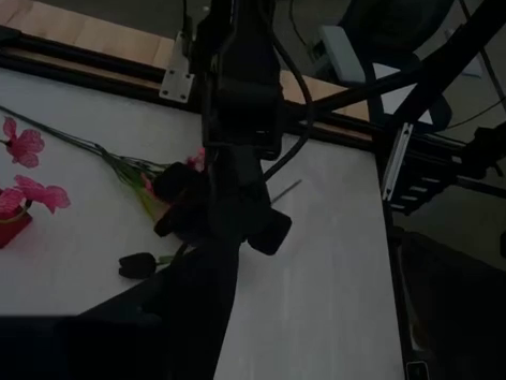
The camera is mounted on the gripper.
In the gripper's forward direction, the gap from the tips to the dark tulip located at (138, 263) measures 29.3 cm.
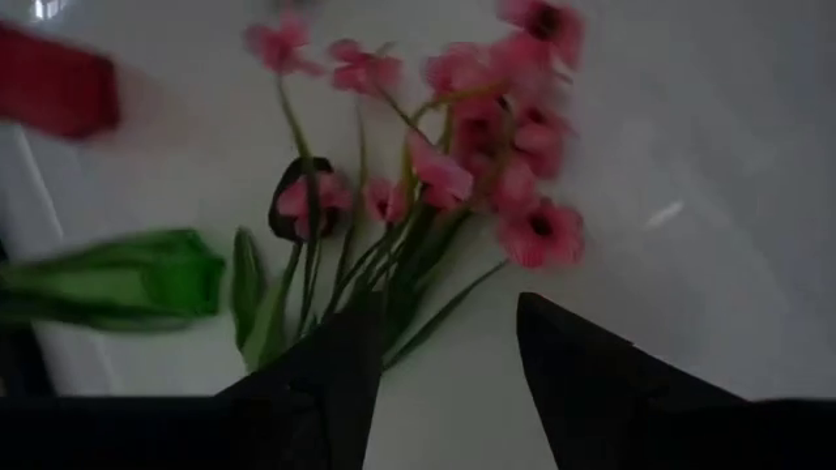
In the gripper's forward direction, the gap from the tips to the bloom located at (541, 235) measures 8.1 cm.
